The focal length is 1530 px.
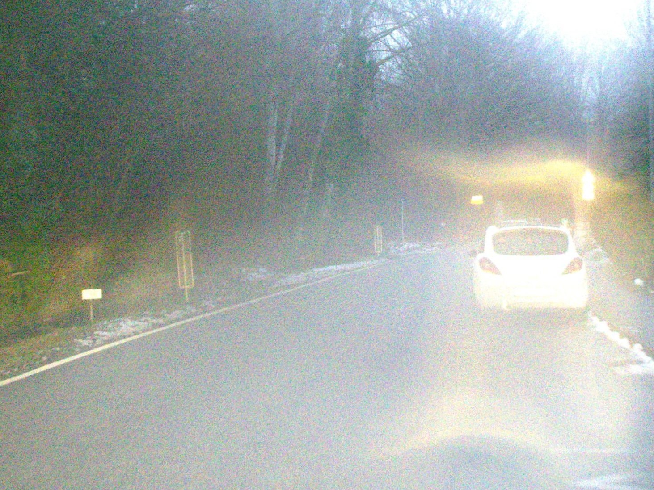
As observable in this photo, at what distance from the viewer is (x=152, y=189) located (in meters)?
38.6

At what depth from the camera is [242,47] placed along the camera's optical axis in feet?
103

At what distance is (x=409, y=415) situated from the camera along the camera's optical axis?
11731 mm

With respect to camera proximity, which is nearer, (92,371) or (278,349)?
(92,371)

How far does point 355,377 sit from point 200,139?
2778cm

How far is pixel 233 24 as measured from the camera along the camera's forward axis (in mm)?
26477

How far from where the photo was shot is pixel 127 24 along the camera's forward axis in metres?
25.1

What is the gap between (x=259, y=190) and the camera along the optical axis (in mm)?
49190

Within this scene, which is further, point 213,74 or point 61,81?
point 213,74

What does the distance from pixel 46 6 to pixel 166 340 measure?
7317 millimetres

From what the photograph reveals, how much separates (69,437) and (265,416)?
176cm

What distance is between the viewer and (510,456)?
10.2m

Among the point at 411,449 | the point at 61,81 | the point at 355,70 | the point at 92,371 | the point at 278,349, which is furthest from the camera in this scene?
the point at 355,70

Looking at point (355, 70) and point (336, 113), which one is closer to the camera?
point (336, 113)

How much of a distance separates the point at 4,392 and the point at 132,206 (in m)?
18.7

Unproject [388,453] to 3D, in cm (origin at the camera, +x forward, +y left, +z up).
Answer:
(1002, -40, -136)

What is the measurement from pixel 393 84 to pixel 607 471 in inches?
2094

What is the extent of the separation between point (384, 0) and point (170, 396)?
38633 millimetres

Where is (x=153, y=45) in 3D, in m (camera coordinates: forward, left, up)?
(28.86, 3.28, 3.74)

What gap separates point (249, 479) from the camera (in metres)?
9.05

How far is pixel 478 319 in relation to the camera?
73.6 feet

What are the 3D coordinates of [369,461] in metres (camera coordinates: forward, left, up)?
(9.73, -0.27, -1.36)

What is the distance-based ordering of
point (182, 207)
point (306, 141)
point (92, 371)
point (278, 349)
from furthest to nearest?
point (306, 141)
point (182, 207)
point (278, 349)
point (92, 371)
